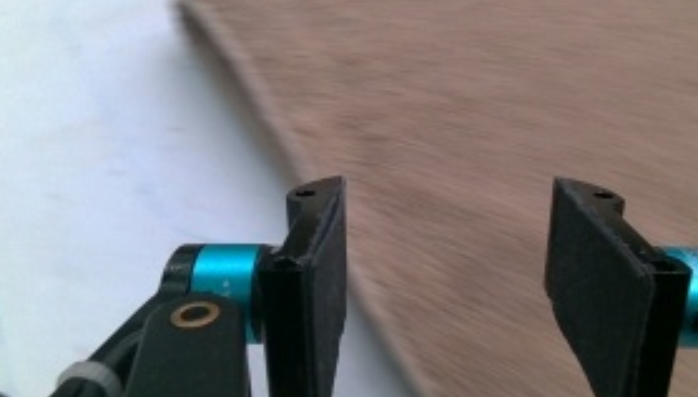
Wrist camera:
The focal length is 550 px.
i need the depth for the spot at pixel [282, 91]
I'd estimate 21.4 cm.

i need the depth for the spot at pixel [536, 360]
15.7 cm from the camera.

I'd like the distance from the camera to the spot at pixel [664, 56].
Its depth is about 23.1 cm.

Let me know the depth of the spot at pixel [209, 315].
7.1 cm.

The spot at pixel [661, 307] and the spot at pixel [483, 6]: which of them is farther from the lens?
Probably the spot at pixel [483, 6].

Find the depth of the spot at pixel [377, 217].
Around 18.7 cm.

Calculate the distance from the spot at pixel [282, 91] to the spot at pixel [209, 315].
~15.4 cm

